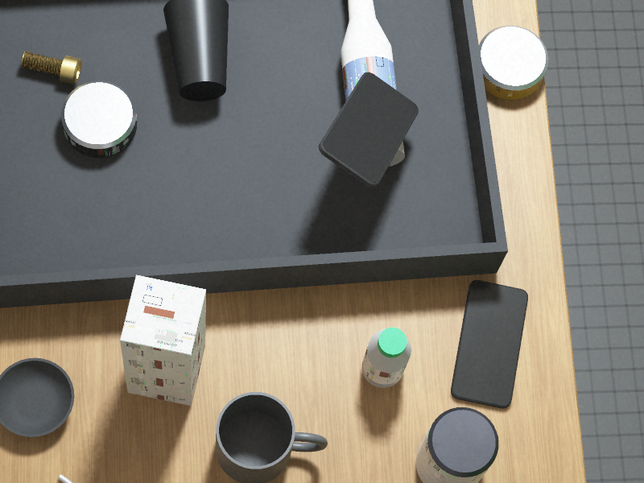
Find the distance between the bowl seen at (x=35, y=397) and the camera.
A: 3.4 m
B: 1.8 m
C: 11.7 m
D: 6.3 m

B

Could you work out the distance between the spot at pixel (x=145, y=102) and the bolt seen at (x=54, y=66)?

0.1 m

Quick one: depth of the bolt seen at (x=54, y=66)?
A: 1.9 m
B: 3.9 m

A

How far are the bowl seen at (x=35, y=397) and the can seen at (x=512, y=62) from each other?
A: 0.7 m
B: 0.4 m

A

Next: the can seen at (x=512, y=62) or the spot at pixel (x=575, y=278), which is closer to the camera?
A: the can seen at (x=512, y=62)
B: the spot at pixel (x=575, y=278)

A

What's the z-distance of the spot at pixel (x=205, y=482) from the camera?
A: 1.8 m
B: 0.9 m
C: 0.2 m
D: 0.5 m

A

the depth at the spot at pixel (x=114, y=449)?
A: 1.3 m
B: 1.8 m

B

